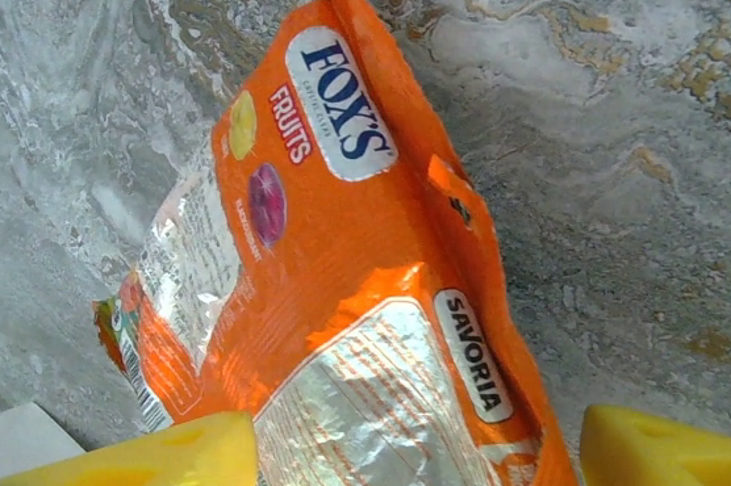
fingertips to the packet - 3 cm
